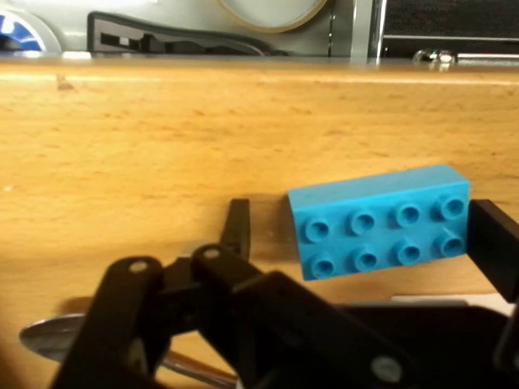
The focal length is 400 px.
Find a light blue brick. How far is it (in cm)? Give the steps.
Position in the image: (380, 222)
Opposite edges: (296, 236), (467, 208)
Size in pixels = sqrt((467 - 296)^2 + (236 - 208)^2) = 173 px
Actual size: about 6.6 cm
Depth = focal length * actual size / size in pixels = 400 * 6.6 / 173 = 15.3 cm
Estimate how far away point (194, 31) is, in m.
0.263
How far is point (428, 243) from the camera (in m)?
0.157
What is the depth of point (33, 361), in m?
0.198
